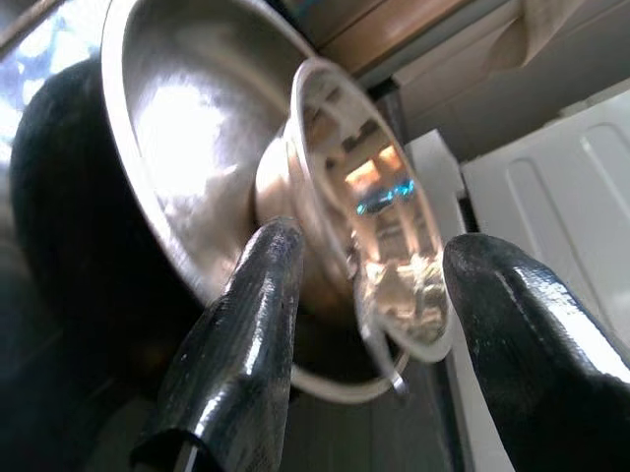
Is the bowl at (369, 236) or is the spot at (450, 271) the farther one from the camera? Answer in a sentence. Out of the bowl at (369, 236) and the spot at (450, 271), the one further from the camera is the bowl at (369, 236).
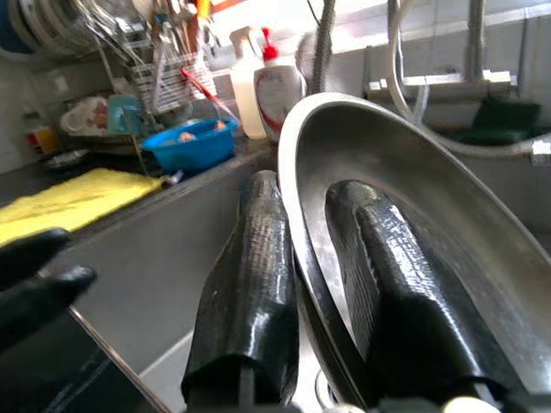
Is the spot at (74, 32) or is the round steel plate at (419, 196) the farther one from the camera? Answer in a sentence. Out of the spot at (74, 32) and the round steel plate at (419, 196), the one further from the camera is the spot at (74, 32).
